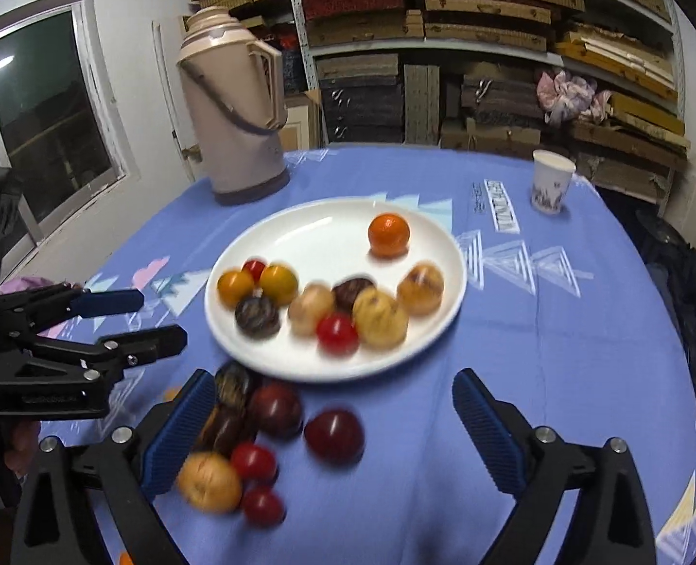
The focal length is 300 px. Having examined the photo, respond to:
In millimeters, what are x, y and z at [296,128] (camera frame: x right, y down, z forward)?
(-239, -742, 1291)

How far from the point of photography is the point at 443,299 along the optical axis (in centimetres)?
25.5

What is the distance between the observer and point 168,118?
118.1 cm

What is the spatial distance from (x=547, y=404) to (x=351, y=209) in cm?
31.3

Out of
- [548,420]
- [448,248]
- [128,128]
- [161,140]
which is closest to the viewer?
[548,420]

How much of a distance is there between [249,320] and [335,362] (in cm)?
8.5

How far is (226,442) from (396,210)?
305 mm

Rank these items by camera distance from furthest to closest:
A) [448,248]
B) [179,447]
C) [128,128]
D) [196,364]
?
[128,128] → [448,248] → [196,364] → [179,447]

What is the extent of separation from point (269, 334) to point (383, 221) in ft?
0.53

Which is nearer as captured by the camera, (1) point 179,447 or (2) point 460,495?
(1) point 179,447

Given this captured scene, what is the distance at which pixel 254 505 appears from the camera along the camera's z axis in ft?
0.46

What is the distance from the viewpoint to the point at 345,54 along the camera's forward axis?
1.09m

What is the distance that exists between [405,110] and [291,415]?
4.554 ft

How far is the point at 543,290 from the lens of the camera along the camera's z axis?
0.27 meters

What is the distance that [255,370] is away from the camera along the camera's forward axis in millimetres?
227

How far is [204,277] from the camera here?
35.7 cm

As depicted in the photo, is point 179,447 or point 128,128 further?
point 128,128

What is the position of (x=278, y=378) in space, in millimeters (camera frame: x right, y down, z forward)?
(-57, 79, 234)

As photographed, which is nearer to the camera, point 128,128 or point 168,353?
point 168,353

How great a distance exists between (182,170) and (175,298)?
4.580 feet

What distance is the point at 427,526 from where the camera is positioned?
137mm

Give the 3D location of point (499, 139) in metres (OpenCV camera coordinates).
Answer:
(0.675, -0.633, 1.092)

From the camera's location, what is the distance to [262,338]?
25.8cm
